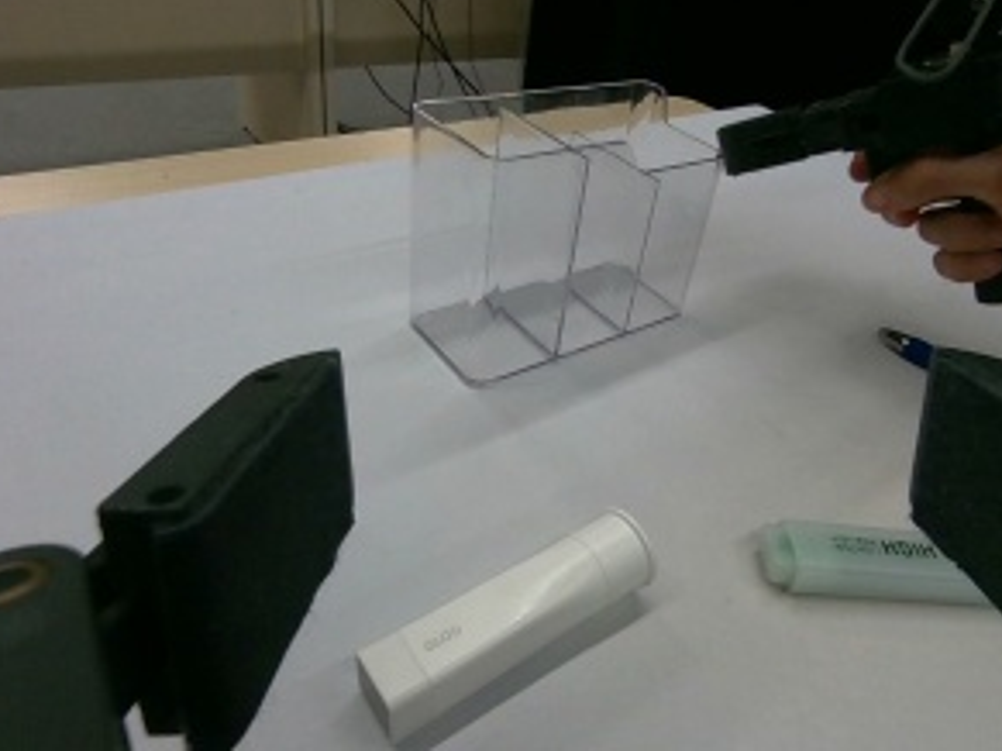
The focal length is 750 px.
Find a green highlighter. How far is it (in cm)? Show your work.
Position in the image: (859, 556)
Edges: (871, 597), (877, 529)
Span in pixels = √((877 - 871)² + (597 - 529)²) = 68 px
Physical span ≈ 2.3 cm
Depth = focal length × physical span / span in pixels = 750 × 2.3 / 68 = 25.4 cm
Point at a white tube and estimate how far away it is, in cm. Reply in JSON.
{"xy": [511, 625], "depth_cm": 20.2}
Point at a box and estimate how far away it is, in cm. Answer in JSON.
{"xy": [562, 218], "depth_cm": 28.7}
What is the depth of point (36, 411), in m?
0.264
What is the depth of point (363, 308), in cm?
34.8
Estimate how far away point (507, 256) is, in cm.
28.1
